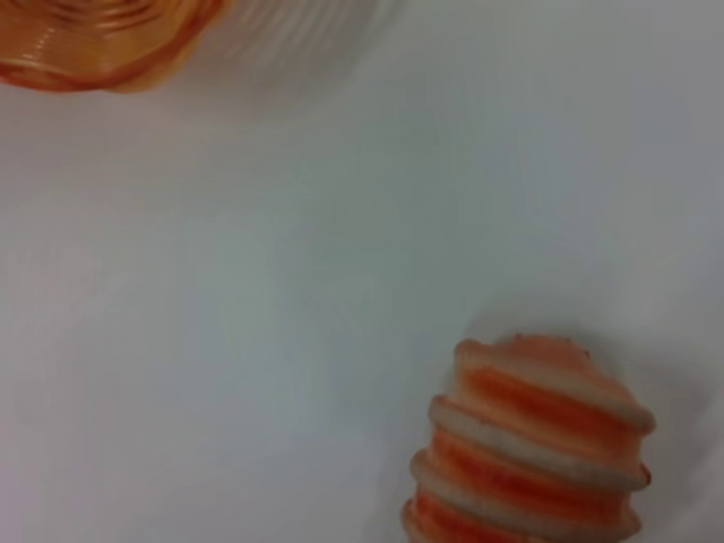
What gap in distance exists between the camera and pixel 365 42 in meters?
0.21

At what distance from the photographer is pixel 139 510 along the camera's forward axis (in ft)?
0.77

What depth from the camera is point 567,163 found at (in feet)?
0.67

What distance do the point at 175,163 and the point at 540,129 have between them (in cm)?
11.8

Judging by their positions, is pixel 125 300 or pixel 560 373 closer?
pixel 560 373

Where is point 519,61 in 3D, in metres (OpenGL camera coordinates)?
(0.045, 0.063, -0.205)

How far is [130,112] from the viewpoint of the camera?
0.23 meters

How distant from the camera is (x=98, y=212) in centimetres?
23.4

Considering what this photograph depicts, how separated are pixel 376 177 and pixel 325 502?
4.16 inches

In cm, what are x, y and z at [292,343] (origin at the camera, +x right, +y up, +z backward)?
(-2.5, -2.3, -22.2)

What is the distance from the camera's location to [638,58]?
19.9cm

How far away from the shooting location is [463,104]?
20.9 cm

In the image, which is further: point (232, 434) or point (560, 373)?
point (232, 434)

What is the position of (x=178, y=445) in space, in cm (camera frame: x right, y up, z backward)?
(-6.4, -5.8, -23.1)

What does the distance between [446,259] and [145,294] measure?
0.10 metres

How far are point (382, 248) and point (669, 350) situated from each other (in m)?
0.09

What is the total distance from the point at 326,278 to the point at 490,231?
2.12 inches

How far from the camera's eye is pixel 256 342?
0.23 metres

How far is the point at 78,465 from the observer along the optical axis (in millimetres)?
239

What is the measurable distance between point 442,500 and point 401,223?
8.3 cm

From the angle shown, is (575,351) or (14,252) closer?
(575,351)
